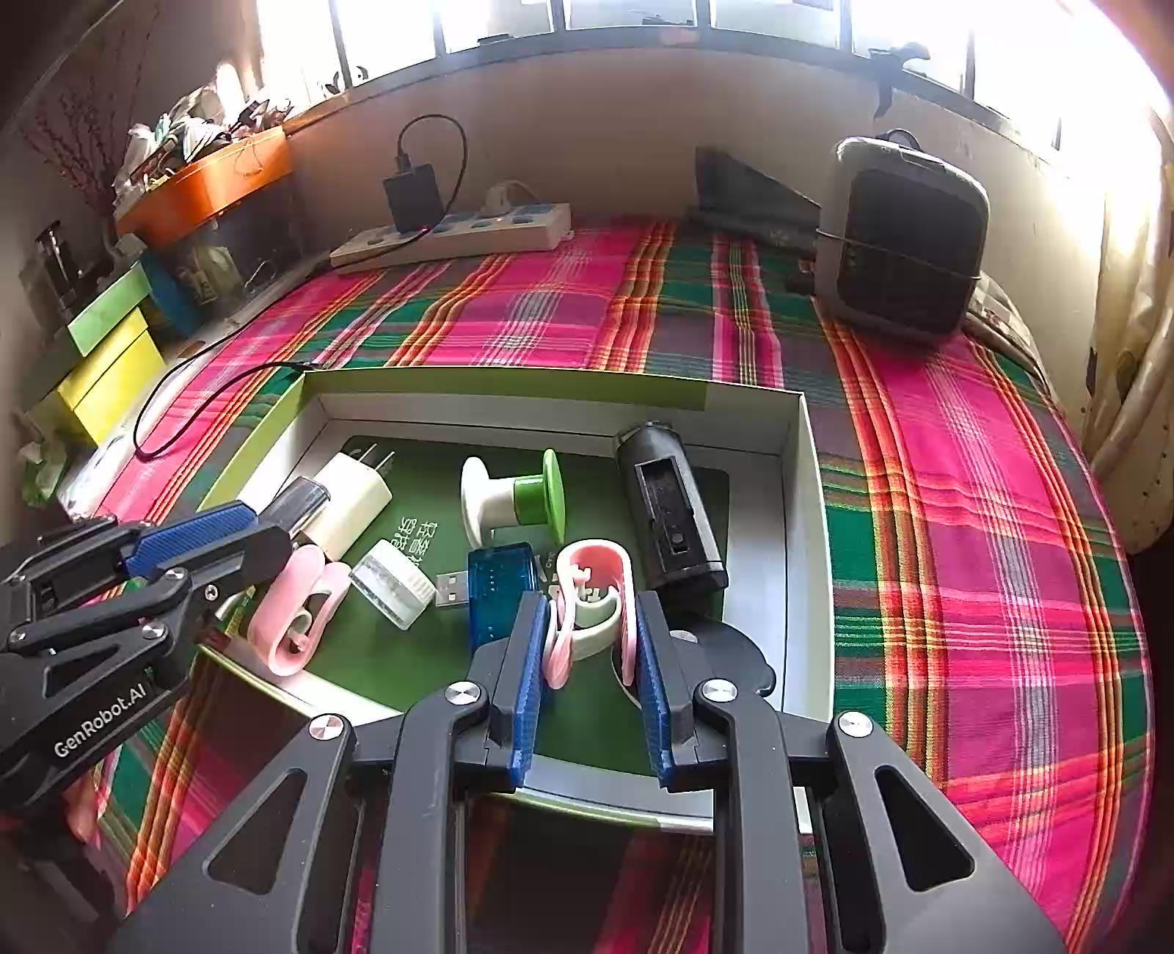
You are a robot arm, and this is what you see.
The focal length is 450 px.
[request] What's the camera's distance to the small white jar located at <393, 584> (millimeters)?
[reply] 131 mm
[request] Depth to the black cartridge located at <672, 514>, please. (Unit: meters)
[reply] 0.142 m
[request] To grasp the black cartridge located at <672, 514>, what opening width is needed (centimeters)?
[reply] 2.4 cm
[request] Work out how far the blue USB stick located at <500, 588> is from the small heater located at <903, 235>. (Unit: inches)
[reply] 11.4 in
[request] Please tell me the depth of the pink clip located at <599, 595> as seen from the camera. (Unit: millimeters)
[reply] 132 mm
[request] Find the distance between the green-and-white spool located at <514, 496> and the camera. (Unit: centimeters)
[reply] 14.7 cm
